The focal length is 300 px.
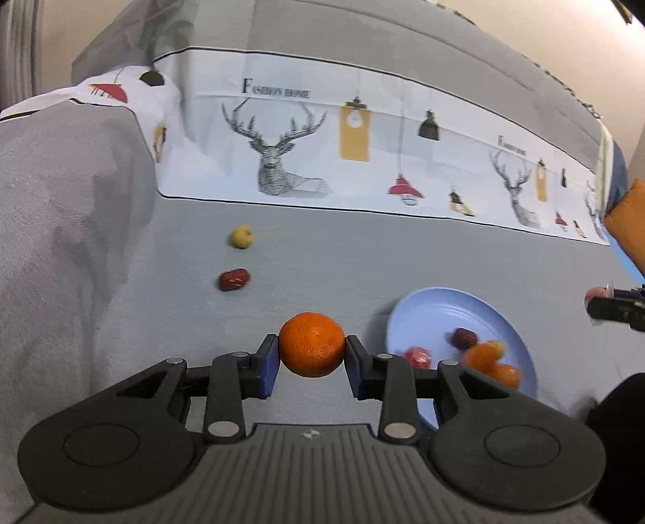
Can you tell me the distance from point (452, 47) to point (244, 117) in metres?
0.502

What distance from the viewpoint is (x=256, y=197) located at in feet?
1.472

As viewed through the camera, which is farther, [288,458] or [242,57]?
[242,57]

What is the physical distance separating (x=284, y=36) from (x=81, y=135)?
41.6cm

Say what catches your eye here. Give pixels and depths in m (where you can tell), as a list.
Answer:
- pale blue plate (435, 306): 0.338 m
- small yellow fruit (242, 237): 0.348 m
- dark date (465, 337): 0.299 m
- grey armrest (61, 194): 0.159 m
- orange cushion (629, 226)
- orange mandarin (311, 344): 0.141 m

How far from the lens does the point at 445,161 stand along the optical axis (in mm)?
581

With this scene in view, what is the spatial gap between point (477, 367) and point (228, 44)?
611 mm

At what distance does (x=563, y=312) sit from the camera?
1.302 ft

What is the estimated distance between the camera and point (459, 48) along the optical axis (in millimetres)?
496

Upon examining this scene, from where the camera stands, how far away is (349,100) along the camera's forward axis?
1.667 feet

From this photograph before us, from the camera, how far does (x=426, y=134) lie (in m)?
0.556

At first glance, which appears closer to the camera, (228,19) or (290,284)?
(290,284)

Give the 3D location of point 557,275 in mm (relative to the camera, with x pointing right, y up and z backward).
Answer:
(519, -12, -483)

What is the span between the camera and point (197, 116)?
451 mm

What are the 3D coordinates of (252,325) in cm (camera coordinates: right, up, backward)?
(-5.9, -5.4, -28.2)

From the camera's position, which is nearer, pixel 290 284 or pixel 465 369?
pixel 465 369

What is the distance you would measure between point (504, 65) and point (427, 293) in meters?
0.709

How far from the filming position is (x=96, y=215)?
0.210m
